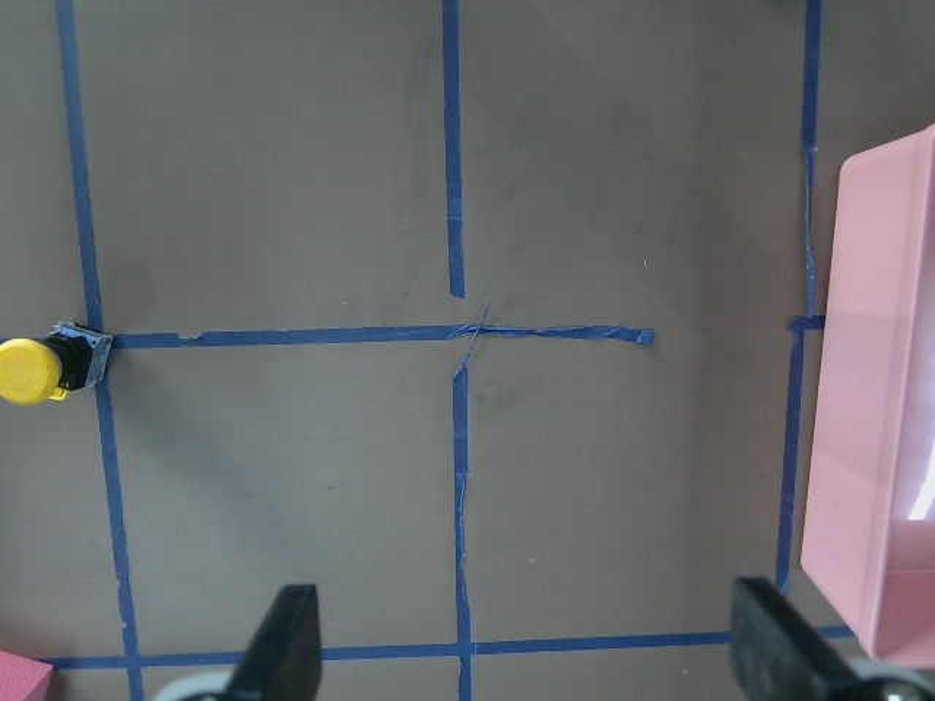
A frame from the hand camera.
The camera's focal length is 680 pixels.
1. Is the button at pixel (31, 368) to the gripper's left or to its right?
left
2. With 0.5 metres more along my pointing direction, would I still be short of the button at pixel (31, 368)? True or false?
false
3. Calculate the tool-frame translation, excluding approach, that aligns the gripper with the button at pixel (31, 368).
left: 0.262 metres, up: 0.026 metres
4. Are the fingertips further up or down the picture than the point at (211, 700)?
up
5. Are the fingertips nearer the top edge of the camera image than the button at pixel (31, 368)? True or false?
false
